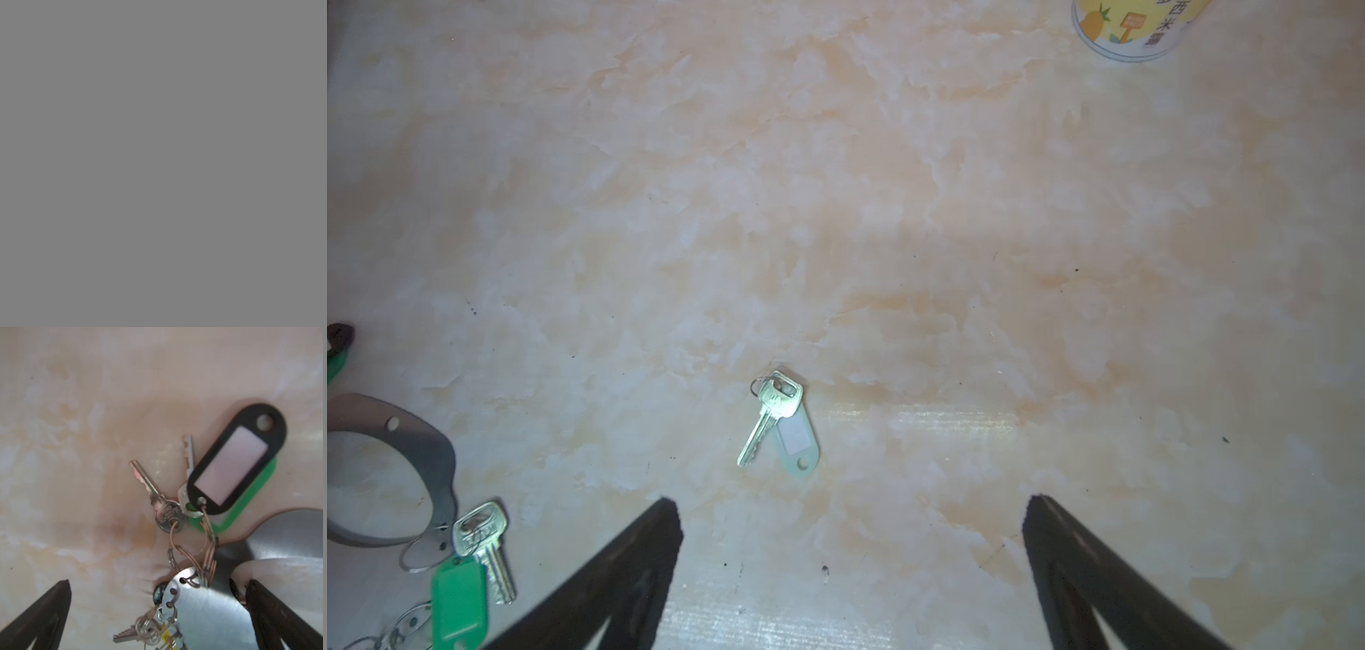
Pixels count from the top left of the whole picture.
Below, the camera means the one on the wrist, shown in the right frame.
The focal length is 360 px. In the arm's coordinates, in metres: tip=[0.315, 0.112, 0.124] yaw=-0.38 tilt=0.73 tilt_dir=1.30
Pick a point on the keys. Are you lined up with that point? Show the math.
Keys: at (771, 416)
Where the gripper would land if lowered vertically: (866, 461)
Offset right in the image ≈ -0.056 m
Offset up in the image ≈ 0.023 m
Image right, in the arm's axes = (cos(yaw), sin(yaw)) = (cos(-0.38), sin(-0.38)) = (0.929, -0.371)
Image up, in the arm's axes = (-sin(yaw), cos(yaw)) = (0.371, 0.929)
Move = offset right · image right + offset up · image up = -0.056 · (0.929, -0.371) + 0.023 · (0.371, 0.929) = (-0.043, 0.042) m
Goal = tip + move = (0.315, 0.112) + (-0.043, 0.042) = (0.272, 0.154) m
Length of the move = √((-0.043)² + 0.042²) = 0.060 m
Lined up (within 0.02 m)? 0.060 ≥ 0.02, so no
